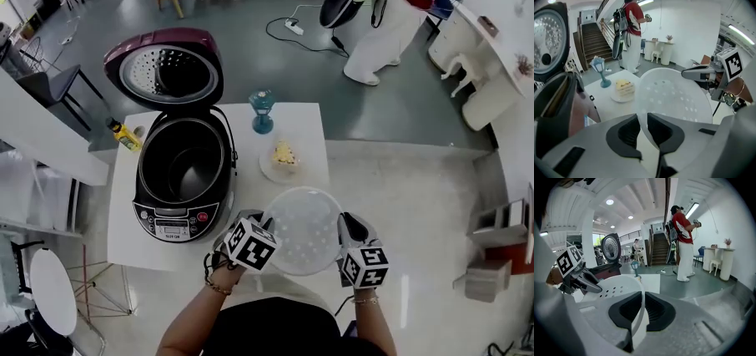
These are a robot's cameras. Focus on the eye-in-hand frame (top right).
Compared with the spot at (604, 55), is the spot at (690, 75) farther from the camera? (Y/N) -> N.
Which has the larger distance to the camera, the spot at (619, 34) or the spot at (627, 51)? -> The spot at (627, 51).
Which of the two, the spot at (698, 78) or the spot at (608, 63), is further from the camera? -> The spot at (608, 63).
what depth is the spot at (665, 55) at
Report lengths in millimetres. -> 1708 millimeters.
